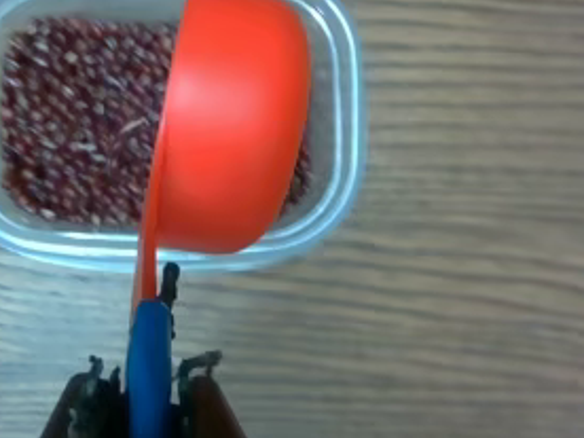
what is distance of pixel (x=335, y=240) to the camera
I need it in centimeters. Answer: Roughly 34.0 cm
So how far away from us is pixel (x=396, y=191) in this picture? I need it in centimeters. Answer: Roughly 34.5 cm
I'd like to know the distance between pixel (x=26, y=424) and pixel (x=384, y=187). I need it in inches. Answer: Roughly 8.0 in
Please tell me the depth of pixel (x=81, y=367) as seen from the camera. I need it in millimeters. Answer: Roughly 320 mm
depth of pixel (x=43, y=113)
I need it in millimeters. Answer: Roughly 279 mm
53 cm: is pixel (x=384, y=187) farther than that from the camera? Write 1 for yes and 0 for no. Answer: 0
